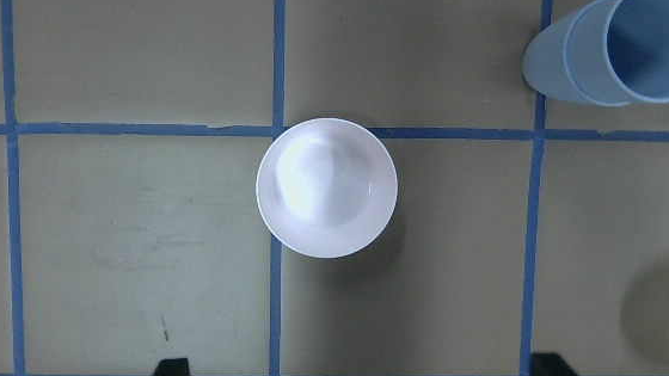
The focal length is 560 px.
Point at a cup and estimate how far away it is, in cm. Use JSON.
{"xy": [326, 178], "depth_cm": 50.6}
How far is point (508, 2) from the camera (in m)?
0.49
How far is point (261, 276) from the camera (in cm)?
51.9
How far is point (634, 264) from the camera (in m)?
0.53
